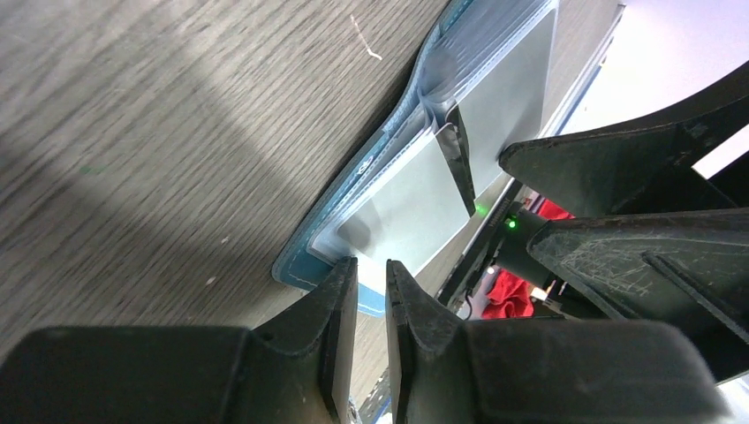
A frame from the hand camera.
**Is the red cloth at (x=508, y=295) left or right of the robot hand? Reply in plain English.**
Horizontally, the red cloth at (x=508, y=295) is offset from the gripper to the right.

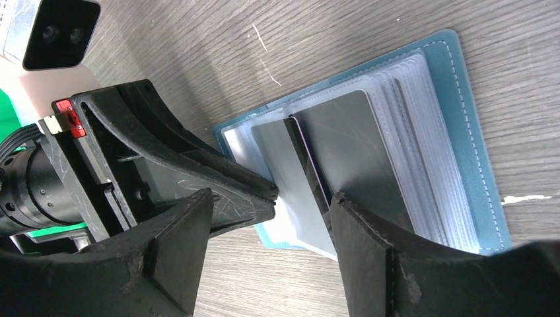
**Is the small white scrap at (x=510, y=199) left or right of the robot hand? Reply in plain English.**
Horizontally, the small white scrap at (x=510, y=199) is offset from the gripper to the right.

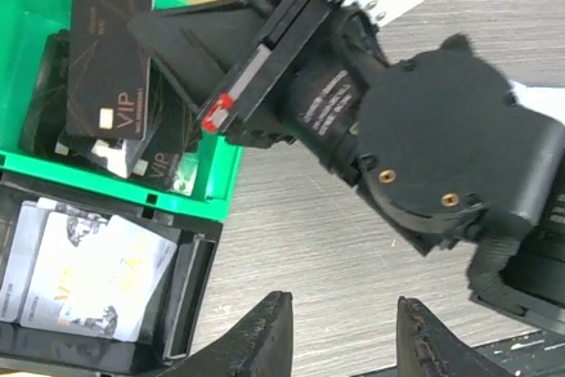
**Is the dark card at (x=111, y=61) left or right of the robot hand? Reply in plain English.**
Horizontally, the dark card at (x=111, y=61) is offset from the gripper to the left.

